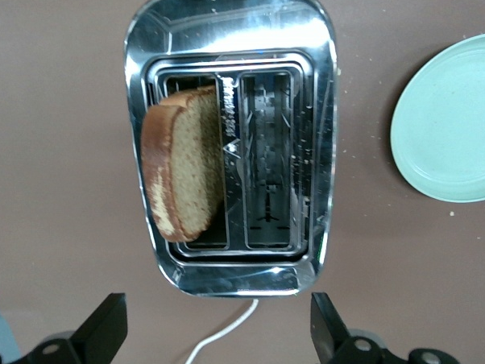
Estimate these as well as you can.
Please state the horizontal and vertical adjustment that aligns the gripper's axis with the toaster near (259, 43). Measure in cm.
right 2.3 cm, up 14.9 cm
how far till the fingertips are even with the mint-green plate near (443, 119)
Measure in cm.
roughly 22.9 cm
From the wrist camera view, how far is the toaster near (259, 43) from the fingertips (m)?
roughly 0.160 m
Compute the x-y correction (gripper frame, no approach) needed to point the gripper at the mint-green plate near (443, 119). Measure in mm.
right 261 mm, up 119 mm
